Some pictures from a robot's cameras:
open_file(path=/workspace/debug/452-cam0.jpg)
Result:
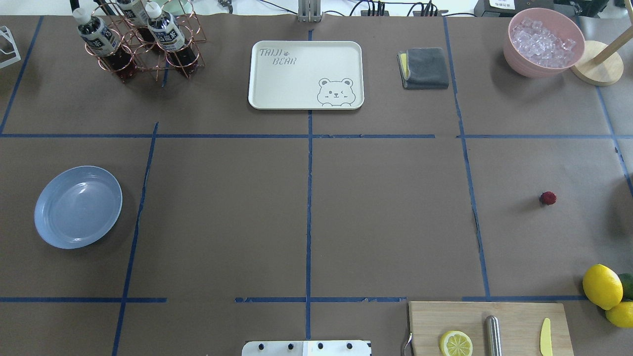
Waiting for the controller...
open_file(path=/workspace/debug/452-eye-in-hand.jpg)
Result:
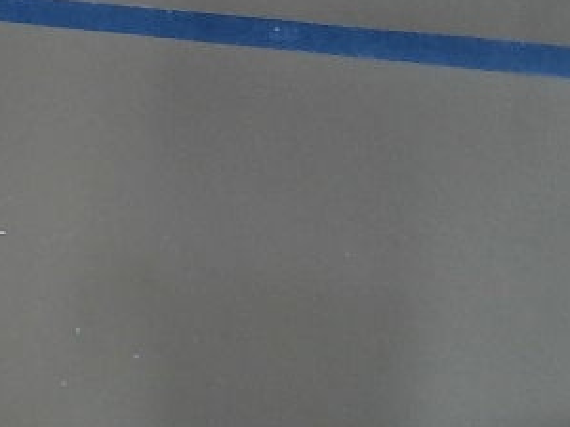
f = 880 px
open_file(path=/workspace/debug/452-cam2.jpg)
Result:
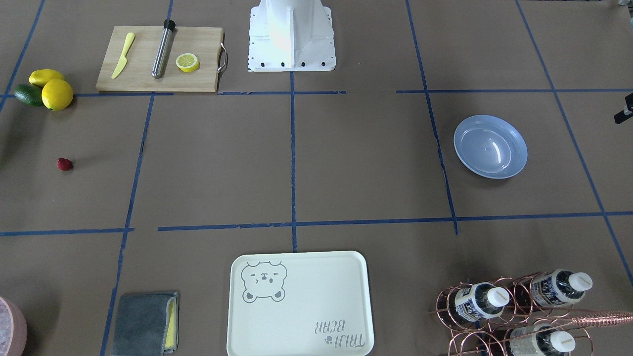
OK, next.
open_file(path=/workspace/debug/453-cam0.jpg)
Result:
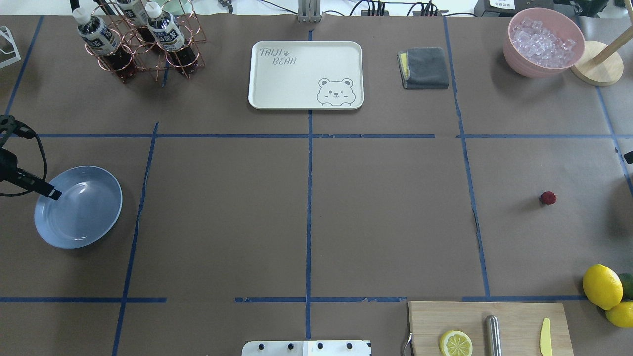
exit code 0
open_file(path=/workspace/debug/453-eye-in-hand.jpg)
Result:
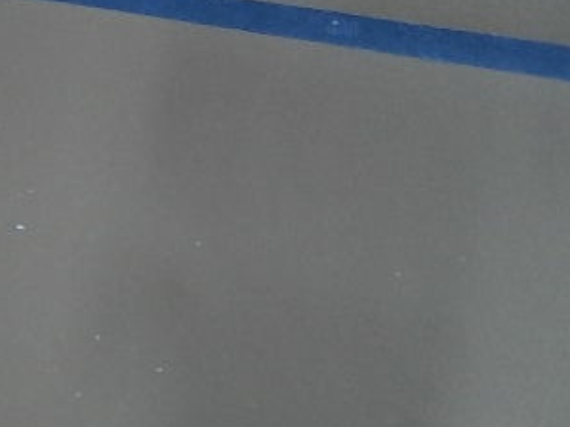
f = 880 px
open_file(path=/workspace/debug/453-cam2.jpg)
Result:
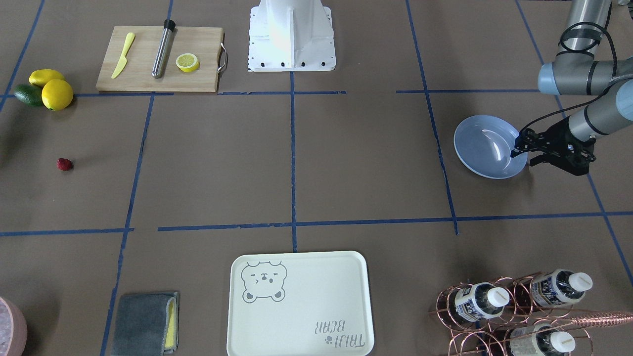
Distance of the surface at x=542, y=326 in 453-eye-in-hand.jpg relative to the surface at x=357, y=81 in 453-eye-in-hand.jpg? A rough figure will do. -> 91 mm
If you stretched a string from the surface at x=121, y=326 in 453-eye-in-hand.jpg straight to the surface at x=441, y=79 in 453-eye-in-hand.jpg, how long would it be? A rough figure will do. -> 128 mm
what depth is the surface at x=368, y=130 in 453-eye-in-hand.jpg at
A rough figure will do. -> 271 mm
